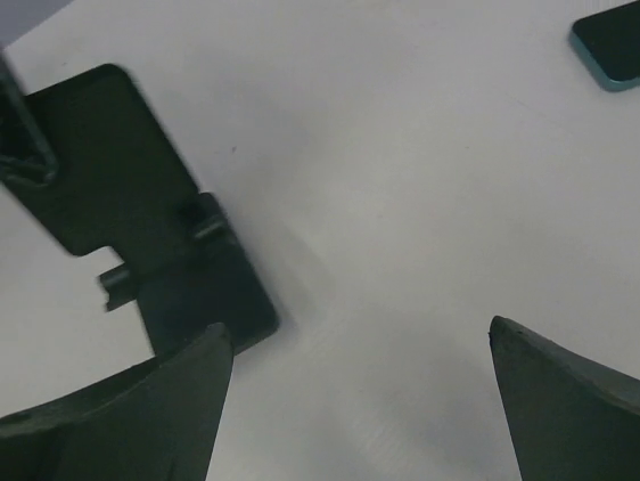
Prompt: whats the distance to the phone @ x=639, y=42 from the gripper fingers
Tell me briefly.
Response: The separation between the fingertips and the phone @ x=639, y=42 measures 335 mm.

